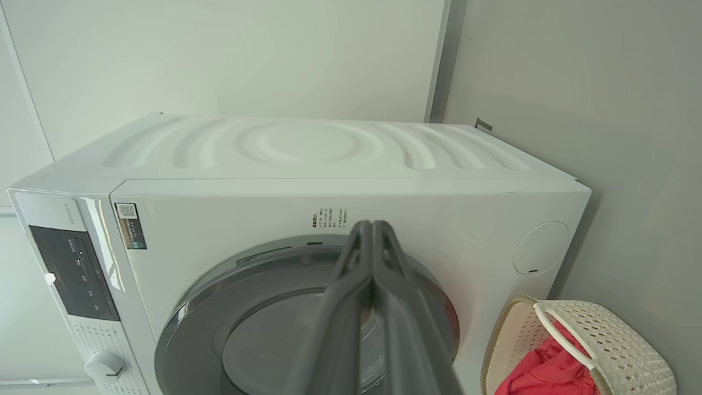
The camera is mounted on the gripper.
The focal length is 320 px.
**Distance, the basket near 634,358 to the spot at pixel 167,390?**
648 mm

**how far between the machine near 309,150 and the spot at pixel 403,175**
183 mm

**What is the direct line distance between the spot at pixel 435,116 and the spot at pixel 152,182?**
835 mm

**Give me the depth of the basket near 634,358.**
374 mm

**how far between the spot at pixel 91,329 and the spot at pixel 593,89**
913 mm

**Is the machine near 309,150 at less than 1000 mm from the camera? Write 1 for yes and 0 for no.**
1

